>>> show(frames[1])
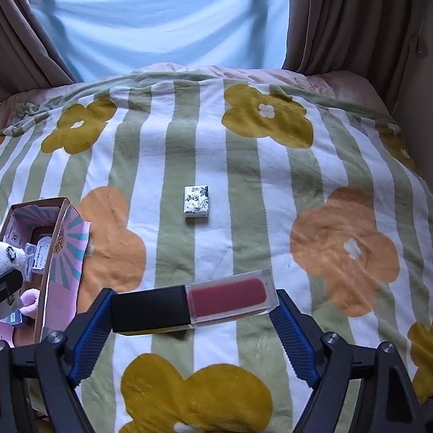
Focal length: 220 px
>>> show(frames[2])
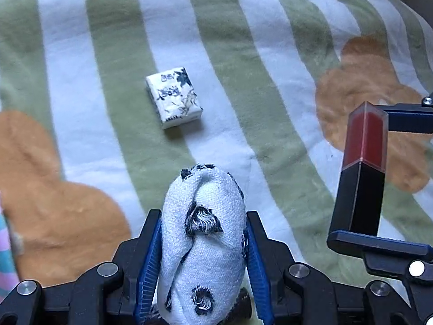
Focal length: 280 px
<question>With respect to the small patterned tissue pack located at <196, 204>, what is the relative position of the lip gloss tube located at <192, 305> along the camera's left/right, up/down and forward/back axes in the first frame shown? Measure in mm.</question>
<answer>left: 9 mm, then down: 89 mm, then back: 324 mm</answer>
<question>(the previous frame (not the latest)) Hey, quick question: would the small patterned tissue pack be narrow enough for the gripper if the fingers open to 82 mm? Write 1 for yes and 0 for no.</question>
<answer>1</answer>
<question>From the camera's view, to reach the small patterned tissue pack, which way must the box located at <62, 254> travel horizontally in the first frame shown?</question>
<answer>right</answer>
